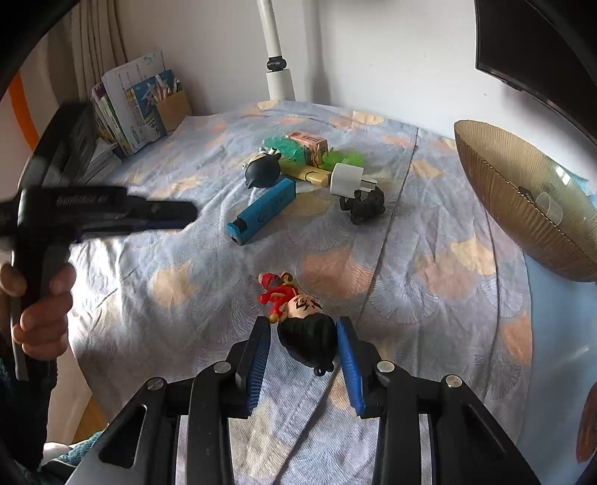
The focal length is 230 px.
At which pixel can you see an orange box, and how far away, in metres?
(310, 144), 0.233 metres

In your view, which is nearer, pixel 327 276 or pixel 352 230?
pixel 327 276

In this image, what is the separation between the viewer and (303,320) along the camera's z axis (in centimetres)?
11.7

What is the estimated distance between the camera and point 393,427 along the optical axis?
0.05 metres

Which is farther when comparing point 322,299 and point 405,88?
point 405,88

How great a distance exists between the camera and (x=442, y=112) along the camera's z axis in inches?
11.55

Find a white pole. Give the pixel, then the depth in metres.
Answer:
(278, 78), 0.318 metres

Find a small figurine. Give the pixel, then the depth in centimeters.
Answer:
(299,325), 11.6 centimeters

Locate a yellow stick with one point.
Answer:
(306,174)

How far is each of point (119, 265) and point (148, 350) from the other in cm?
12.9

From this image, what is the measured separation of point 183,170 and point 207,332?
297 millimetres

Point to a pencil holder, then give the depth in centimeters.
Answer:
[174,110], 47.8 centimeters

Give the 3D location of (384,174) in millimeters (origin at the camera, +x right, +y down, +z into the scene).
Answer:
(98, -105, 243)

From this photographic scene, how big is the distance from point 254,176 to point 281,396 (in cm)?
20.7

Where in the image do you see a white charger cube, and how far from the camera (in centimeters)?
(347, 179), 20.4 centimeters

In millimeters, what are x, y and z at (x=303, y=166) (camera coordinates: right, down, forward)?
(4, -111, 246)

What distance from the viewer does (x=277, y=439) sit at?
0.10 meters

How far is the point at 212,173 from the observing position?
0.30 m

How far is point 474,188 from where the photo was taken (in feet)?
0.56

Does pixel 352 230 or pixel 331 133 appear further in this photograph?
pixel 331 133

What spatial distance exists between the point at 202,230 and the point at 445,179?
291mm

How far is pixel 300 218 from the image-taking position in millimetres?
212

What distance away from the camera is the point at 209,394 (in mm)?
61
